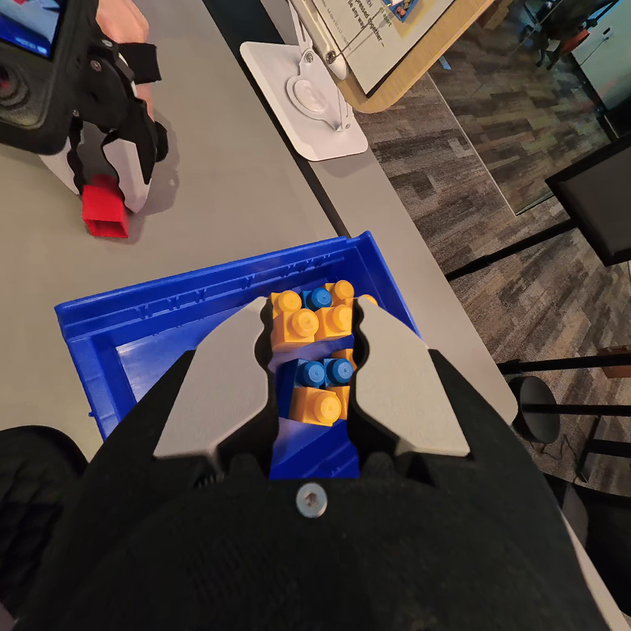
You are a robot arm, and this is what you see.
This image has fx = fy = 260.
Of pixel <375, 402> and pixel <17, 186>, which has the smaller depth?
pixel <375, 402>
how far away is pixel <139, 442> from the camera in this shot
2.5 in
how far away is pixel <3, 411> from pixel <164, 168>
11.5 in
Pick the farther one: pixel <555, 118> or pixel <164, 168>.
pixel <555, 118>
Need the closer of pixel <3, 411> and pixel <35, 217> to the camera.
pixel <3, 411>
